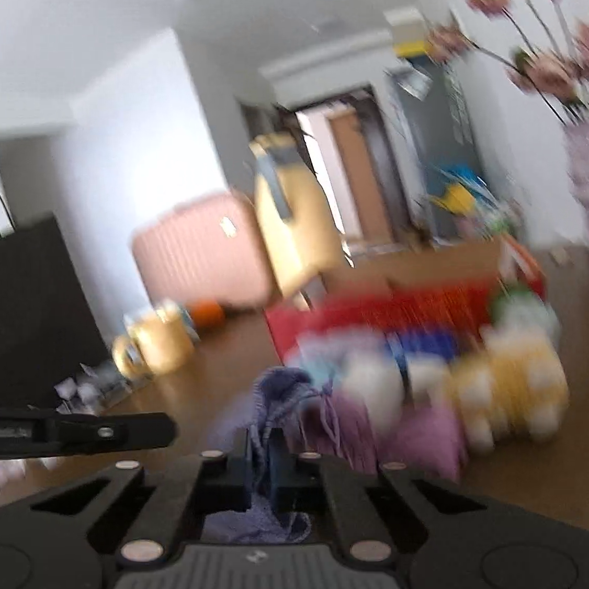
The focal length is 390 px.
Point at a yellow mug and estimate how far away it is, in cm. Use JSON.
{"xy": [157, 343], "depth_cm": 60.7}
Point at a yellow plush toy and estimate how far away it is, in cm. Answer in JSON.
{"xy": [508, 388], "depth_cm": 22.0}
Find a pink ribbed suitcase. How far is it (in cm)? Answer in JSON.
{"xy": [203, 251], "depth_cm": 77.2}
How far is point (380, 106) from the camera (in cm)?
385.6
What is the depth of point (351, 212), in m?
4.899
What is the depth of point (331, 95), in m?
4.004
